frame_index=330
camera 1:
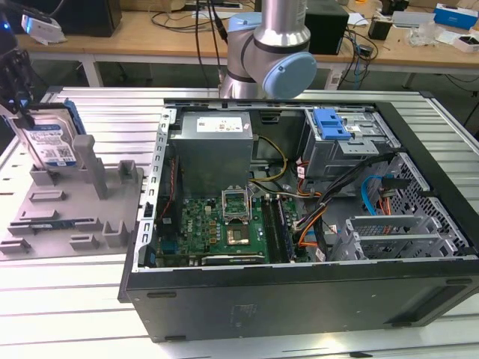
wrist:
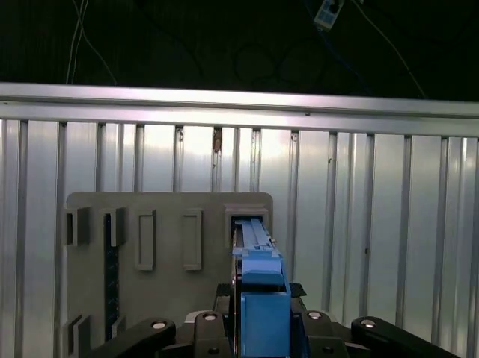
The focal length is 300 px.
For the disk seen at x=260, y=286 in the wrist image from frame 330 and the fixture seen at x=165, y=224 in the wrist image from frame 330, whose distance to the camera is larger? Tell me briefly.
The fixture sits farther back.

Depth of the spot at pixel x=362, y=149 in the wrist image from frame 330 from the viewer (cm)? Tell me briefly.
31.0 cm, roughly.

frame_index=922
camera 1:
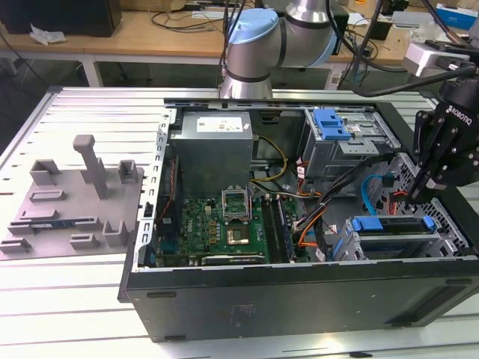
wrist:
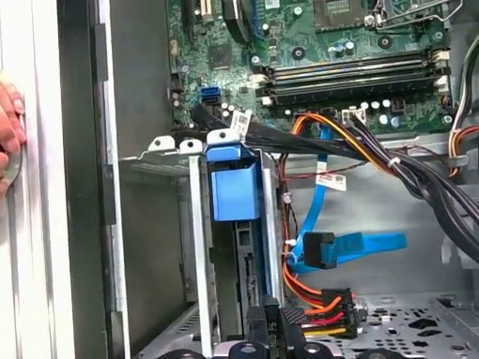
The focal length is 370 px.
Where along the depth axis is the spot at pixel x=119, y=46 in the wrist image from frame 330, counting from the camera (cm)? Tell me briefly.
That's 113.9 cm.

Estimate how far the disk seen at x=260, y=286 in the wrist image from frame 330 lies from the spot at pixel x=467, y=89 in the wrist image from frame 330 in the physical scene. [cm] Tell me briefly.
Around 144.4 cm.

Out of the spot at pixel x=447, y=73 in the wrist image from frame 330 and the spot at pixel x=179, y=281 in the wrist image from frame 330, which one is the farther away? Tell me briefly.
The spot at pixel x=447, y=73 in the wrist image from frame 330 lies farther out.

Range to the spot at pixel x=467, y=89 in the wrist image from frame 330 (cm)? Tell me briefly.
Looks like 117.0 cm.

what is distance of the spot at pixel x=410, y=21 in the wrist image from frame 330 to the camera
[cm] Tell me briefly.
115.1 cm, roughly.

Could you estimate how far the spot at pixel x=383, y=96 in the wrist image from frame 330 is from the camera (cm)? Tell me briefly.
Its depth is about 115.7 cm.

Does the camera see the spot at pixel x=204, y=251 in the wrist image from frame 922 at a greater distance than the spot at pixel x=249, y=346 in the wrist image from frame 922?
Yes.

